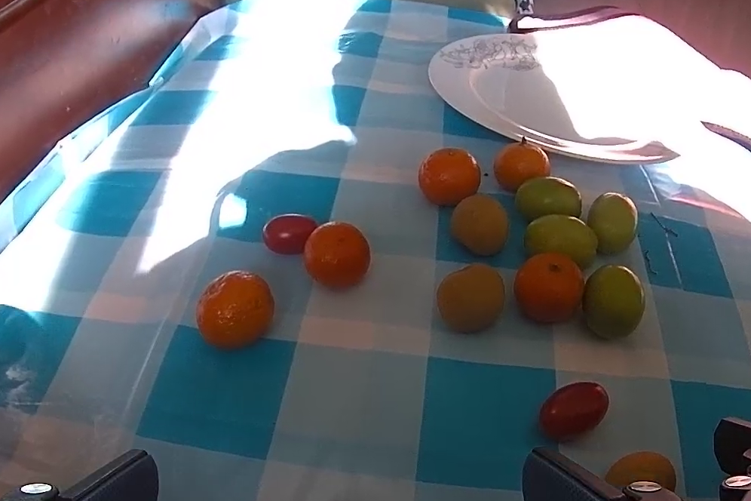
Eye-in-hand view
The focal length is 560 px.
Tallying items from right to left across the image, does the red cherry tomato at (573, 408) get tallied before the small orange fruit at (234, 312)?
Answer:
Yes
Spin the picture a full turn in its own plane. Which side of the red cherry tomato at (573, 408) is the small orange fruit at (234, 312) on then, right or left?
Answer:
Left
